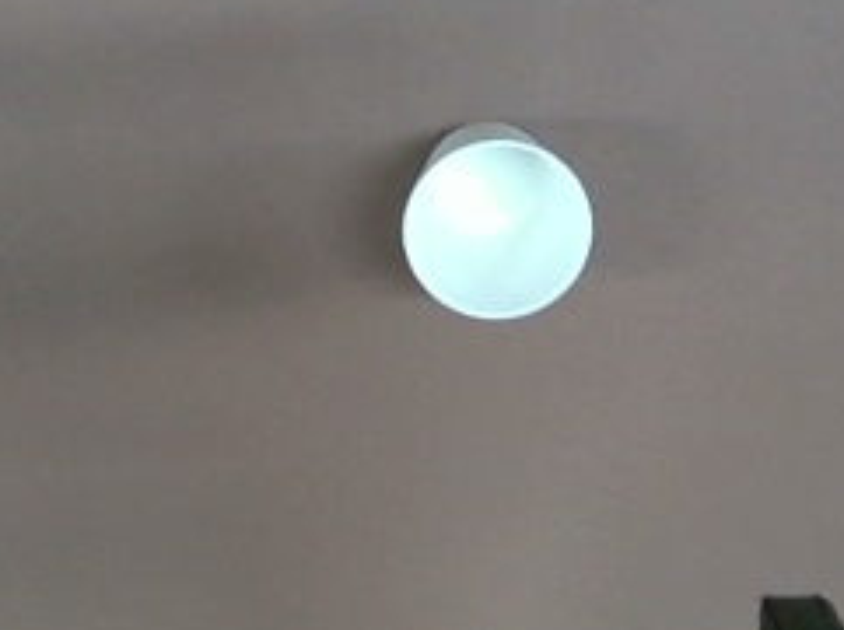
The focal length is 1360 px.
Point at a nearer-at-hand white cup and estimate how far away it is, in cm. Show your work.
Pixel: (499, 225)
Edge pixels: (419, 186), (582, 268)
Apparent size = √((582 - 419)² + (268 - 186)²) = 182 px
Real size ≈ 7.7 cm
Distance from the camera = focal length · real size / apparent size = 1360 · 7.7 / 182 = 57.5 cm
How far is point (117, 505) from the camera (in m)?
0.663
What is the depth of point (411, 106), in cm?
62.4
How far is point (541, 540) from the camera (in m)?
0.674
